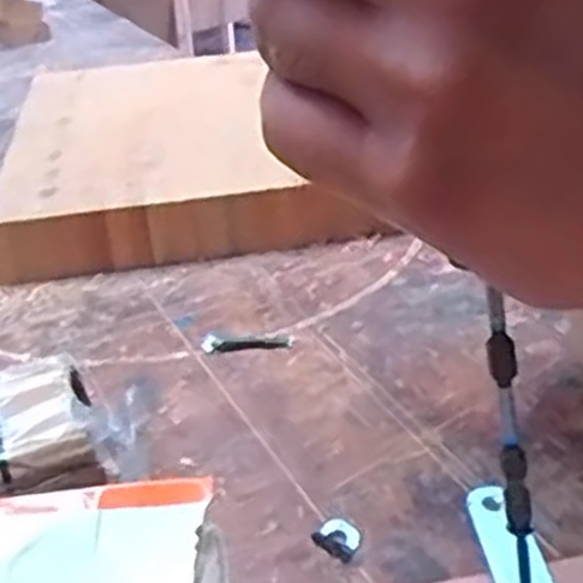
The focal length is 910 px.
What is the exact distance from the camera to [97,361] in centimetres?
46.1

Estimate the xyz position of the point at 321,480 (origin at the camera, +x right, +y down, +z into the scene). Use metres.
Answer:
(0.012, 0.077, 0.375)

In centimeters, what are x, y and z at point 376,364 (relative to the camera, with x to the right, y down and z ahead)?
(4.1, 3.5, 44.2)

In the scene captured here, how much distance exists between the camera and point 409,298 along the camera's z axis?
492 millimetres

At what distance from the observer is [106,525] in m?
0.27

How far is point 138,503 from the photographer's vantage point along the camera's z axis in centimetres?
27.3

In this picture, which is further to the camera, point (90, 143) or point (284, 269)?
point (90, 143)

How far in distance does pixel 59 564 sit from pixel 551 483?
0.20 metres

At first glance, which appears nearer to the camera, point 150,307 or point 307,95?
point 307,95

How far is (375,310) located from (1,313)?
21.0 centimetres

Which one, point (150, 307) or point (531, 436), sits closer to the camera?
point (531, 436)

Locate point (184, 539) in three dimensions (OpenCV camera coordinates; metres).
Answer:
(-0.031, 0.072, 0.269)

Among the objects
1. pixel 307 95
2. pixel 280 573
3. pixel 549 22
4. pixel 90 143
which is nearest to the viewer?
pixel 549 22

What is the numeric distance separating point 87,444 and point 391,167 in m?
0.22

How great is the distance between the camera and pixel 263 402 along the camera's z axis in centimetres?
42.1

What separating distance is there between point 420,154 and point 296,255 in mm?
395

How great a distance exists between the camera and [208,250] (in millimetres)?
552

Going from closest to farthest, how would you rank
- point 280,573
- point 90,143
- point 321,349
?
point 280,573 → point 321,349 → point 90,143

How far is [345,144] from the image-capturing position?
16.5cm

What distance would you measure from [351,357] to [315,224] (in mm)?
129

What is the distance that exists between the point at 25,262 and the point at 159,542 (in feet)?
1.02

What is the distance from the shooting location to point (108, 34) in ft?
3.62

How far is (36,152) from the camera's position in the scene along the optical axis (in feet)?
2.04
